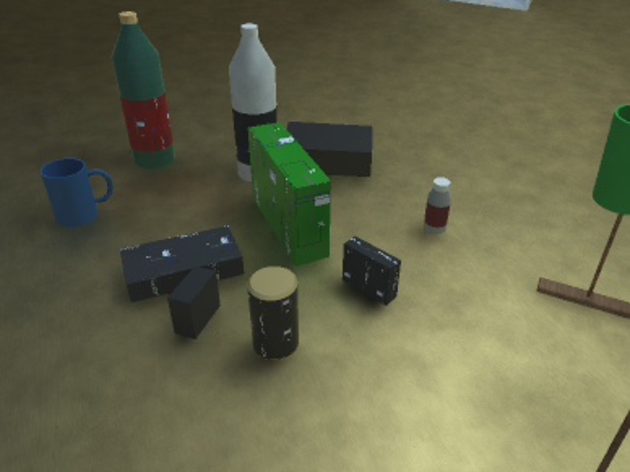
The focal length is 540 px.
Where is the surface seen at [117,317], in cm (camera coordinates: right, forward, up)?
(-29.4, 84.7, -12.1)

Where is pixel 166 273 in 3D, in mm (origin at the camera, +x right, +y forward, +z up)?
(-229, 867, -57)

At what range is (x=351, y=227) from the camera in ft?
3.378

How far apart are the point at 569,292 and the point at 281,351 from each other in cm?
47.7

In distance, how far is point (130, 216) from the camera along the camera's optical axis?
1057 millimetres

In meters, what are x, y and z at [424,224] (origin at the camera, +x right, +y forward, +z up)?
(0.209, 1.023, 0.022)

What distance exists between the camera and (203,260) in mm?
892

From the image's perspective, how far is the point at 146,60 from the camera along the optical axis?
107.2cm

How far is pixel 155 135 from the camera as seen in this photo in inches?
45.71

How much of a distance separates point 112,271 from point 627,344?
0.821 meters

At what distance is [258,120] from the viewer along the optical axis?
3.529 ft

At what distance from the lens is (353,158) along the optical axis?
1.156 meters

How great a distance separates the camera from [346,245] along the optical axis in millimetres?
861

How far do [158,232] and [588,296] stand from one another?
0.753 metres

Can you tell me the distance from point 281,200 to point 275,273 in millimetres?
213

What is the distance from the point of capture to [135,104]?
111.4 cm
